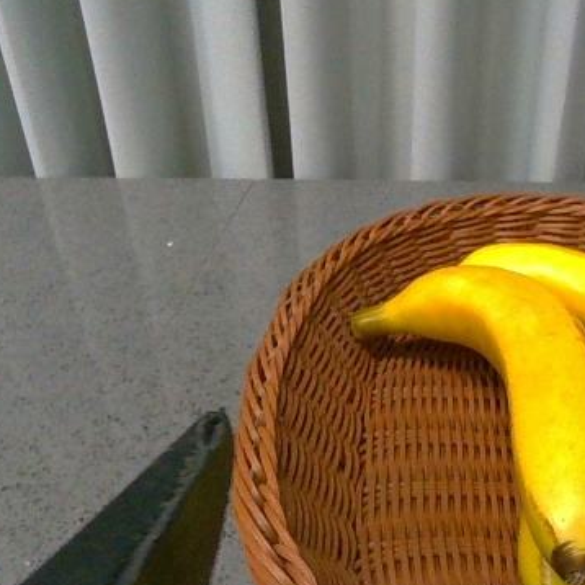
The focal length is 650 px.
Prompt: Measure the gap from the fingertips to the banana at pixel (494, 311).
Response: 184 mm

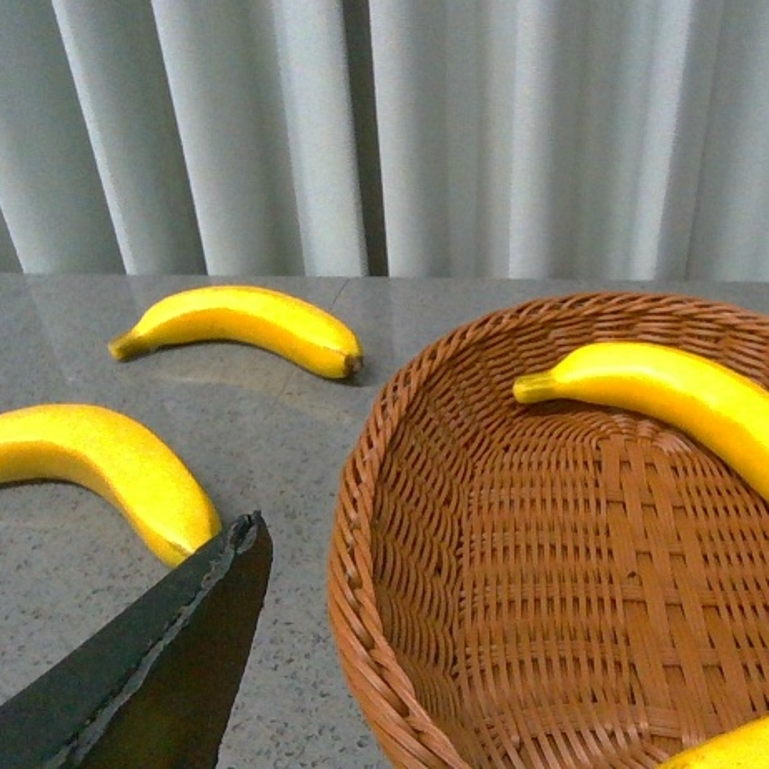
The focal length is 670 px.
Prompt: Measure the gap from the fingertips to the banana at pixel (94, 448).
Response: 294 mm

